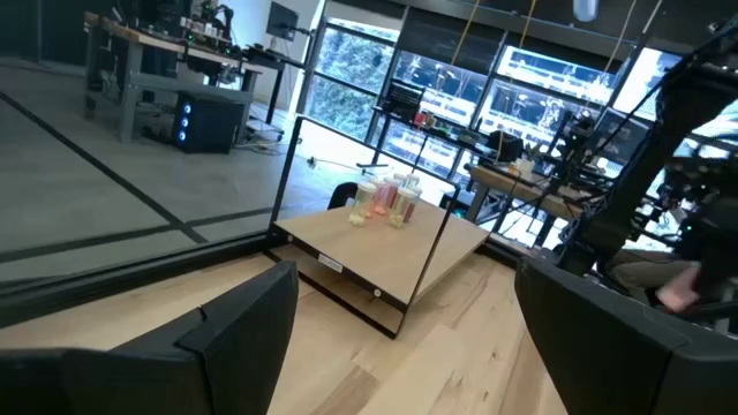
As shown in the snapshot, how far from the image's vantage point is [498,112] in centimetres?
373.1

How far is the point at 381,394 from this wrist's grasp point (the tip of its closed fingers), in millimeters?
264

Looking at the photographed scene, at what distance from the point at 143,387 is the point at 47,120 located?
3.380 metres

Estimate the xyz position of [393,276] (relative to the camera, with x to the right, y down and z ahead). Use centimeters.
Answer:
(2.5, 7.8, 44.4)

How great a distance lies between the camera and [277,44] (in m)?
3.972

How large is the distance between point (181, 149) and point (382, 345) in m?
3.011

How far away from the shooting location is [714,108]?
50.9cm

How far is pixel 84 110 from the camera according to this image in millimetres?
2929

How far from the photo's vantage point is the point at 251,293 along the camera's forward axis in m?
0.083

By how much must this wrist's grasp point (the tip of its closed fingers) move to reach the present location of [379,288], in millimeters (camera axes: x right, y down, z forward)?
(-2, 67, 302)

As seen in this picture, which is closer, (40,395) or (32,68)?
(40,395)

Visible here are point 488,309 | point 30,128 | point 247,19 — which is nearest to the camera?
point 488,309

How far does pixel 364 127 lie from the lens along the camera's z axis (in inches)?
167.72

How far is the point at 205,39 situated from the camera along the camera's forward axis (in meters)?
2.835

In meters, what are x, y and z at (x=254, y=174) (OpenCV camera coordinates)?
(-0.940, -0.286, 2.967)

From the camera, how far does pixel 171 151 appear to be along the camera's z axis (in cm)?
282.2

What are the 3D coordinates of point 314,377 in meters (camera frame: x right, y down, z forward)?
(-0.051, 0.145, 0.324)

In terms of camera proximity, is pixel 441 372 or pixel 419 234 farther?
pixel 419 234

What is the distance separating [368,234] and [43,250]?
1.543 meters

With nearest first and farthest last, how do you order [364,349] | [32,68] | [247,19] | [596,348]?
[596,348] < [364,349] < [32,68] < [247,19]

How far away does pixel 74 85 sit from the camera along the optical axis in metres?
3.377

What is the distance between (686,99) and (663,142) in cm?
6.4

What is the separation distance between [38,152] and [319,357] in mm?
2569

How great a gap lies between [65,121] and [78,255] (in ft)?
5.705

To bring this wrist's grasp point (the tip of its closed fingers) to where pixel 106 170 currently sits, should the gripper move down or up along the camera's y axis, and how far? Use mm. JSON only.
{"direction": "up", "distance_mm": 259}

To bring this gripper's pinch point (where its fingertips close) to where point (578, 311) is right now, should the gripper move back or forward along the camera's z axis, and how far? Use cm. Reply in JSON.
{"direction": "back", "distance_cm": 3.3}

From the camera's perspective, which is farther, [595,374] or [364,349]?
[364,349]
